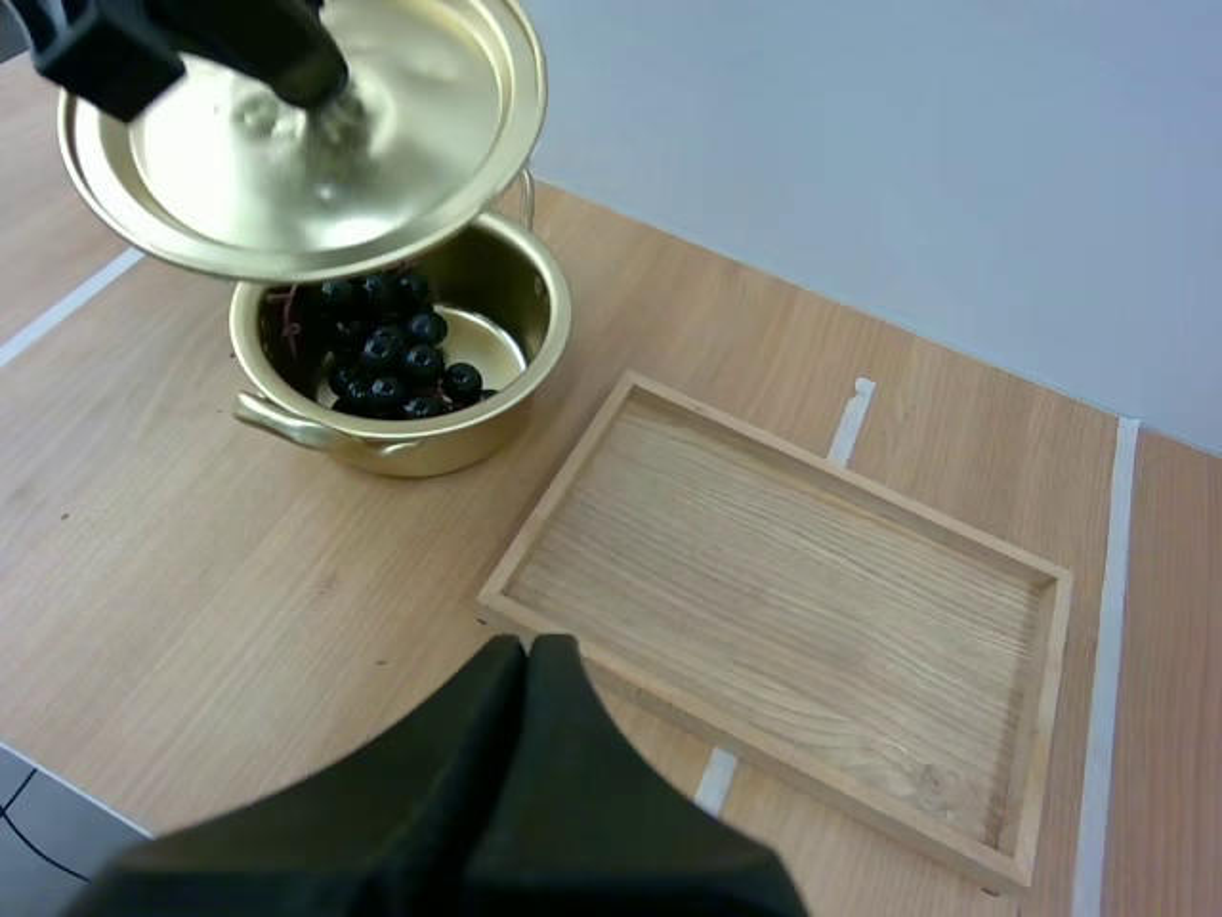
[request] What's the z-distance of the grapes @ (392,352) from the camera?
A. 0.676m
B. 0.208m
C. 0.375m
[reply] C. 0.375m
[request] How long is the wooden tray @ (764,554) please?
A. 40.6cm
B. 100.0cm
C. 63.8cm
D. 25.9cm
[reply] D. 25.9cm
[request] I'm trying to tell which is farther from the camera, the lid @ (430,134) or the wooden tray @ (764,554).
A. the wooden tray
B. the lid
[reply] A. the wooden tray
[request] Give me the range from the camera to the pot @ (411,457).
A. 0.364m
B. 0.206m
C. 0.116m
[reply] A. 0.364m
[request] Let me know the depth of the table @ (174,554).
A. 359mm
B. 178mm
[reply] A. 359mm
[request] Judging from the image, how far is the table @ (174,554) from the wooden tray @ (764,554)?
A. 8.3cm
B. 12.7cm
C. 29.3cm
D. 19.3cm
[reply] C. 29.3cm
